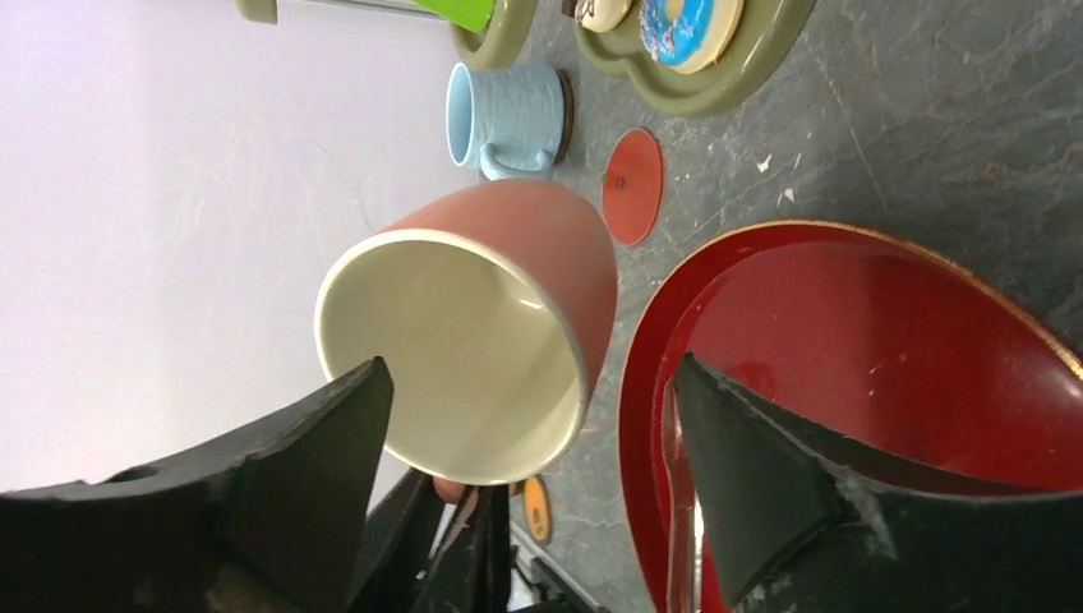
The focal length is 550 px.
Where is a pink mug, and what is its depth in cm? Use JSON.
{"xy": [471, 294], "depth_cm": 20.7}
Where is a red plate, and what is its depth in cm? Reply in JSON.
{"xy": [837, 316], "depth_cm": 26.1}
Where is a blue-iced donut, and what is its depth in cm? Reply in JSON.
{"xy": [686, 38], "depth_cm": 30.3}
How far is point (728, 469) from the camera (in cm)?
10.9
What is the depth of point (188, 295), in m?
0.686
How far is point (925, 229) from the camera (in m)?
0.225
